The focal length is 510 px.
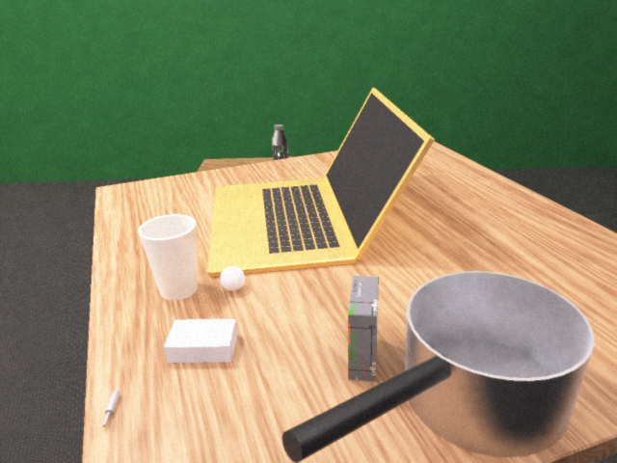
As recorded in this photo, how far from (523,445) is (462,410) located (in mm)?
64

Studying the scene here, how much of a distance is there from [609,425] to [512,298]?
15.0 centimetres

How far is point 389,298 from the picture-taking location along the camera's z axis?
69.1cm

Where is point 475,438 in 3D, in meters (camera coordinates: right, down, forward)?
(0.152, 0.187, 0.461)

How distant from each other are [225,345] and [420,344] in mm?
229

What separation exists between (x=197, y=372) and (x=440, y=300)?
11.27 inches

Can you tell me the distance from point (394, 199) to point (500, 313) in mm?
228

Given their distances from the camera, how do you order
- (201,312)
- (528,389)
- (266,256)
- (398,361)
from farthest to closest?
1. (266,256)
2. (201,312)
3. (398,361)
4. (528,389)

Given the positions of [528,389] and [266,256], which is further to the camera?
[266,256]

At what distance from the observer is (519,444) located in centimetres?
45.5

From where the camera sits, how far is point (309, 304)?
0.686 m

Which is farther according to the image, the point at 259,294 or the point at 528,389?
the point at 259,294

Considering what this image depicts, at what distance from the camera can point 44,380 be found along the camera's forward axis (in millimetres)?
1932

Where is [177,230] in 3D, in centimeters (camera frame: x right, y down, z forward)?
(-18.5, -0.2, 72.1)

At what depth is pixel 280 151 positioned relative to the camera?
5.489 feet

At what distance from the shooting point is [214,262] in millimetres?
770

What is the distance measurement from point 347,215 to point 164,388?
1.399ft

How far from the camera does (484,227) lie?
34.08 inches

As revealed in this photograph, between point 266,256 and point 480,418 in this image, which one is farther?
point 266,256

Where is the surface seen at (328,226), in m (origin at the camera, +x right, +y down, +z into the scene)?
(0.034, -0.009, 0.865)

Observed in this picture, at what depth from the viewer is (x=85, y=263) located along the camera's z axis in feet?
8.887

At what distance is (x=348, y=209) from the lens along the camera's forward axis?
2.845 ft

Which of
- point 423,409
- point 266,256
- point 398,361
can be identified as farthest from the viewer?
point 266,256
